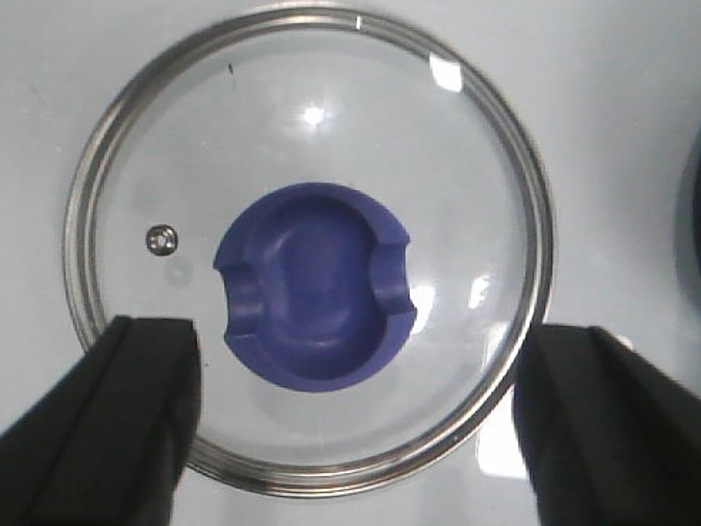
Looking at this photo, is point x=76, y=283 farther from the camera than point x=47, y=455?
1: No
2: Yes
2
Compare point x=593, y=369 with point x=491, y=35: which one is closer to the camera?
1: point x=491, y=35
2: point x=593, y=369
2
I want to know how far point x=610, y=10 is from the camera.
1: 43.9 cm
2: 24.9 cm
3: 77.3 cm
2
